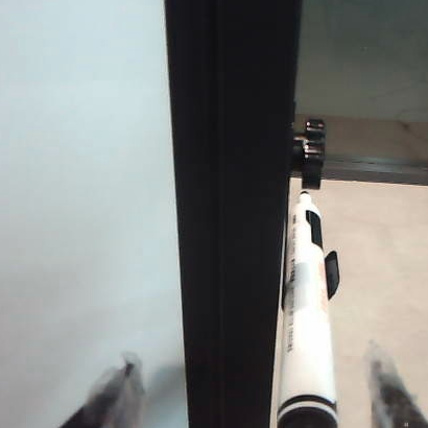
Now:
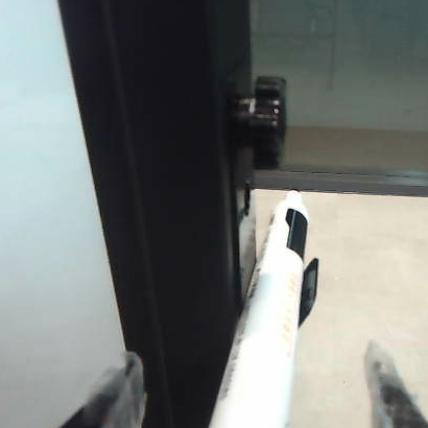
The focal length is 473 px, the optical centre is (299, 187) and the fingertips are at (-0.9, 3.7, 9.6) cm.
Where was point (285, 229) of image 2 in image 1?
[307, 227]
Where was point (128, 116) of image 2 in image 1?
[221, 154]
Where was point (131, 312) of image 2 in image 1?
[195, 290]
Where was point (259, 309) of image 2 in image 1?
[303, 290]
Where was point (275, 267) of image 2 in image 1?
[306, 258]
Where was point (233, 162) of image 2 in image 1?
[288, 185]
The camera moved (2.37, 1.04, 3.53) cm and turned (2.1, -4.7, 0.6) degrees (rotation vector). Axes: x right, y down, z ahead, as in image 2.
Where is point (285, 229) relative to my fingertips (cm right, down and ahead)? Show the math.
Match in image 1: (307, 227)
Lens distortion: small
Corrected for the turn = (307, 227) rotated by (-2.1, 4.7, -0.6) degrees = (347, 244)
Parallax in x = 347 - 285 = 62 px
Pixels from centre = 347 - 299 = 48 px
Depth = (focal length · move right - pixels from centre · move ahead) / parallax = (473 · 2.37 - 48 · 3.53) / 62 = (1121.01 - 169.44) / 62 = 951.57 / 62 = 15.3 cm
Right of the camera = (x - centre x) · depth / focal length = (285 - 299) · 15.3 / 473 = -0.5 cm
Down from the camera = (y - centre y) · depth / focal length = (229 - 187) · 15.3 / 473 = 1.4 cm
Offset = (right, down, depth) - fingertips = (-0.5, 1.4, 15.3) - (-0.9, 3.7, 9.6) = (0.4, -2.3, 5.7) cm
Is that point where the fingertips would close? no
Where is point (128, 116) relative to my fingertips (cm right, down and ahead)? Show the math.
Match in image 1: (221, 154)
Lens distortion: small
Corrected for the turn = (221, 154) rotated by (-2.1, 4.7, -0.6) degrees = (260, 172)
Parallax in x = 260 - 128 = 132 px
Pixels from centre = 260 - 299 = -39 px
Depth = (focal length · move right - pixels from centre · move ahead) / parallax = (473 · 2.37 - (-39) · 3.53) / 132 = (1121.01 - (-137.67)) / 132 = 1258.68 / 132 = 9.5 cm
Right of the camera = (x - centre x) · depth / focal length = (128 - 299) · 9.5 / 473 = -3.4 cm
Down from the camera = (y - centre y) · depth / focal length = (116 - 187) · 9.5 / 473 = -1.4 cm
Offset = (right, down, depth) - fingertips = (-3.4, -1.4, 9.5) - (-0.9, 3.7, 9.6) = (-2.5, -5.1, -0.1) cm
Is that point where the fingertips would close? no
